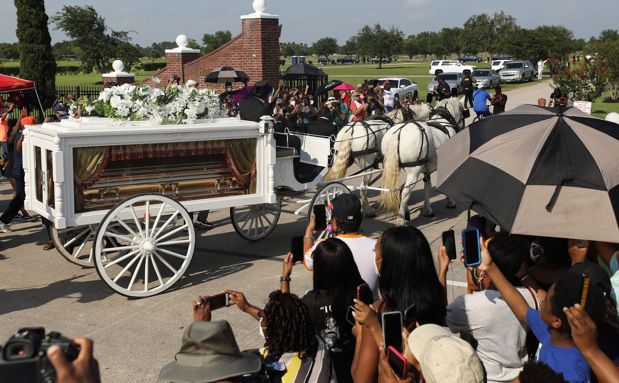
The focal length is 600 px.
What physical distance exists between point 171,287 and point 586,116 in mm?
4659

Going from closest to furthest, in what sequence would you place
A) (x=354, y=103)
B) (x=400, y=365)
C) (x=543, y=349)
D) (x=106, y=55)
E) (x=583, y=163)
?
(x=400, y=365)
(x=543, y=349)
(x=583, y=163)
(x=354, y=103)
(x=106, y=55)

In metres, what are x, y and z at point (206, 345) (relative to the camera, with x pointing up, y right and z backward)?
(-0.62, -0.41, -2.41)

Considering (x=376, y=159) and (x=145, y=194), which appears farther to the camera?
(x=376, y=159)

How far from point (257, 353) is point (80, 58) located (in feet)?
190

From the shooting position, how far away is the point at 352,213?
14.7 feet

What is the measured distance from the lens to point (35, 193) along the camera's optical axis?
264 inches

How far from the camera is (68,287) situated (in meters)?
6.88

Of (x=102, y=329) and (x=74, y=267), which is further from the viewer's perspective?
(x=74, y=267)

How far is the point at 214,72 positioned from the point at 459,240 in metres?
11.1

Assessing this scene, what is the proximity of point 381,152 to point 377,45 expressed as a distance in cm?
6646

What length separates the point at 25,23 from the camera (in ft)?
83.4

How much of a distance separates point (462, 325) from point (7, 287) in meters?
5.62

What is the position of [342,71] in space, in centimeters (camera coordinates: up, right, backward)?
(1230, 340, -6119)

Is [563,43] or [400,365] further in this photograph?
[563,43]

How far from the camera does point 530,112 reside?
16.1ft

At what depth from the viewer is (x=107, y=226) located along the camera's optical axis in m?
6.19

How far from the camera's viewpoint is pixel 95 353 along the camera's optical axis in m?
5.28

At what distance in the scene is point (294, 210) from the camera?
421 inches

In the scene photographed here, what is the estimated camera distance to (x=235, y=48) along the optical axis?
18672 mm

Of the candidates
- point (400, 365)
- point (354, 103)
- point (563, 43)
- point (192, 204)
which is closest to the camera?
point (400, 365)

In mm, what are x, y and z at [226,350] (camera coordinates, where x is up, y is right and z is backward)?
(-650, -338, -2443)

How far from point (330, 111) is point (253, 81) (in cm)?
576
